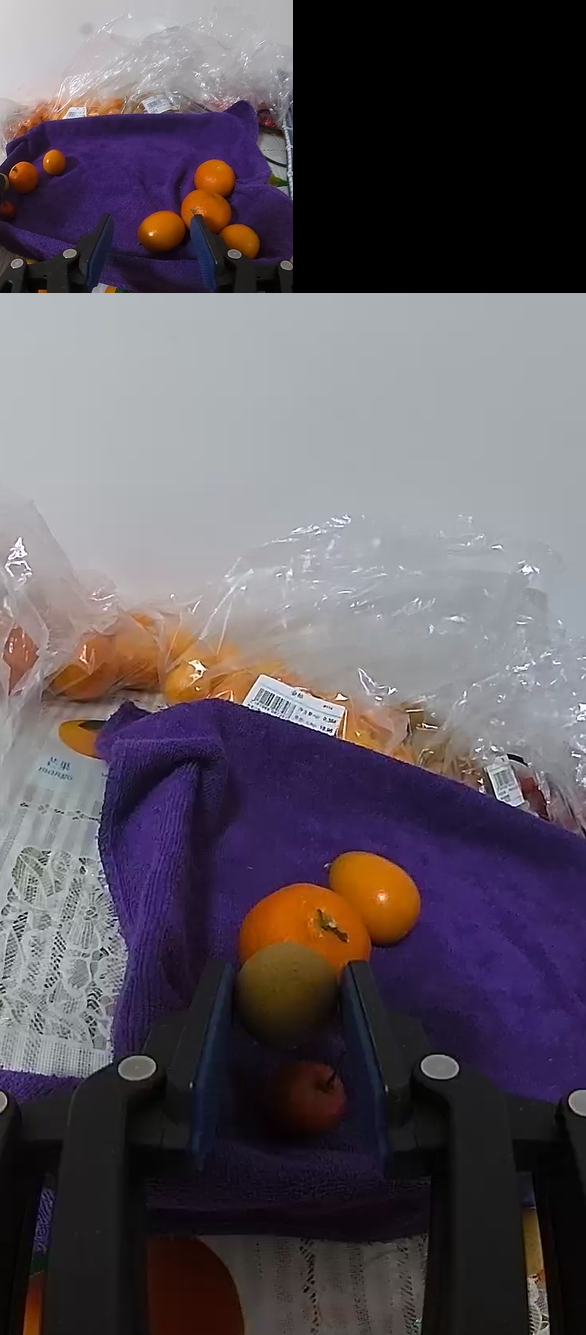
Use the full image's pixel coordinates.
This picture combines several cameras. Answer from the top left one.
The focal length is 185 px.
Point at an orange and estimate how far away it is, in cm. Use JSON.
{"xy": [160, 230], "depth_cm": 12.9}
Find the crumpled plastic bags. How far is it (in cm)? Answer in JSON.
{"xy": [178, 66], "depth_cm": 28.6}
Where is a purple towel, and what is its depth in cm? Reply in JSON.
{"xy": [136, 159], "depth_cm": 23.4}
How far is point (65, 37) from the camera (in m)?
0.309
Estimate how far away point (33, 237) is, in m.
0.119
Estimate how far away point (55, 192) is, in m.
0.200
